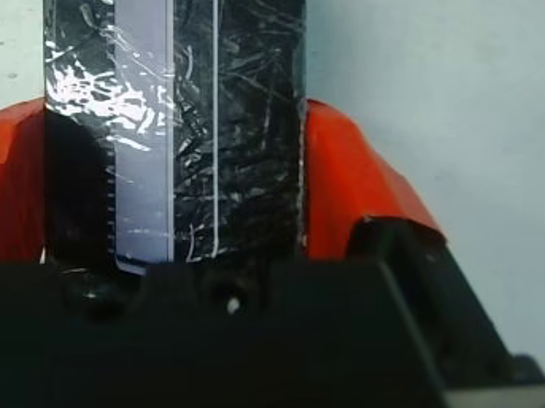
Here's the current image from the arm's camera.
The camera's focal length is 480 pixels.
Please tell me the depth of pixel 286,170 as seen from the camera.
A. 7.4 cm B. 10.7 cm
B
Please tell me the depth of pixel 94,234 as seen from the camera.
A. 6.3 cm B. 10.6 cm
B
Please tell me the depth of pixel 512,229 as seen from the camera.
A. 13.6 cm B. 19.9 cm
A
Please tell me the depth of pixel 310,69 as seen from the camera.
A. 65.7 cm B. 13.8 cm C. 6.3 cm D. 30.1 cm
B
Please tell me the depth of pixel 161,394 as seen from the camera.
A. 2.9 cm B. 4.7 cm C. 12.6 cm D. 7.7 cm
B
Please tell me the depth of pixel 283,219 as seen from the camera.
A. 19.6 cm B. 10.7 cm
B
